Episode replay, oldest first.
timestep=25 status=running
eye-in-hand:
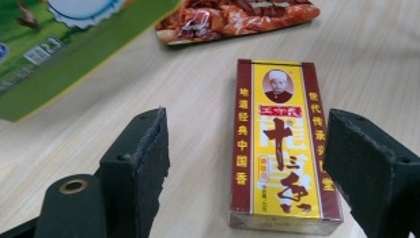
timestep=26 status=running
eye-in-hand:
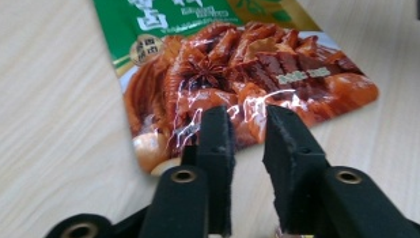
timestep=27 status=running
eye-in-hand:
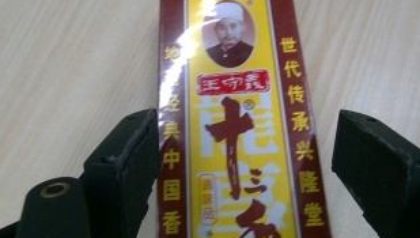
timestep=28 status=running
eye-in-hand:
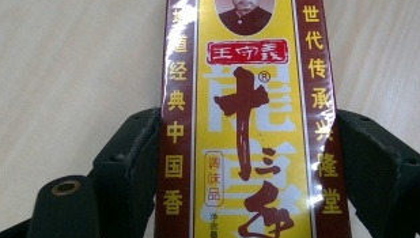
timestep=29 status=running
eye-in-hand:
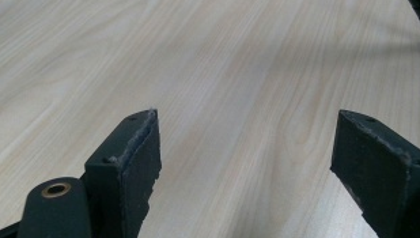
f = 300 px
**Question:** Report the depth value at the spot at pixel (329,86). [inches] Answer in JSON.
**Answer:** {"answer_in": 7.9}

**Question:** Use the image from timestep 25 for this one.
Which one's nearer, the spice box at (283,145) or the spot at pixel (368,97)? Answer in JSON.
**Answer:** {"answer": "spice box at (283,145)"}

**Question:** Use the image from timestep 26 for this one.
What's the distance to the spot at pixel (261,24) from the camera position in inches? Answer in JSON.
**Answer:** {"answer_in": 8.8}

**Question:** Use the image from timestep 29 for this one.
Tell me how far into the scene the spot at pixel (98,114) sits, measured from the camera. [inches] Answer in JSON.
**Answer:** {"answer_in": 7.6}

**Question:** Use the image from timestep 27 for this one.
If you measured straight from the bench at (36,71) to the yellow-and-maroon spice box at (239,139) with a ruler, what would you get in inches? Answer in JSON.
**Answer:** {"answer_in": 4.5}

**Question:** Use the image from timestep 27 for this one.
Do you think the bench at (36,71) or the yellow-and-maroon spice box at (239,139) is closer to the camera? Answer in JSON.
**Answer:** {"answer": "yellow-and-maroon spice box"}

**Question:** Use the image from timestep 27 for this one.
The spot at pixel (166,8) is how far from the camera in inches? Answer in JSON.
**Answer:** {"answer_in": 5.0}

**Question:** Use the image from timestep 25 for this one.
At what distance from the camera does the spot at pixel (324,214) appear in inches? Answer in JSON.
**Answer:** {"answer_in": 5.9}

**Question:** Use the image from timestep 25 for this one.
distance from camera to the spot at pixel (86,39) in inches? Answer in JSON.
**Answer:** {"answer_in": 7.0}

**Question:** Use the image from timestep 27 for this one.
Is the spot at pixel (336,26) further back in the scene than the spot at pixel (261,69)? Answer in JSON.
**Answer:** {"answer": true}

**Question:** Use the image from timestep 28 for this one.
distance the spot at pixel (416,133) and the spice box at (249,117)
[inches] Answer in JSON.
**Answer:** {"answer_in": 3.0}

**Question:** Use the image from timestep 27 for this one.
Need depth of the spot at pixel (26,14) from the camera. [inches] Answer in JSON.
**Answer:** {"answer_in": 6.5}

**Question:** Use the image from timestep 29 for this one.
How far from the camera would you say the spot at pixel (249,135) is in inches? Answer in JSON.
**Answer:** {"answer_in": 7.1}

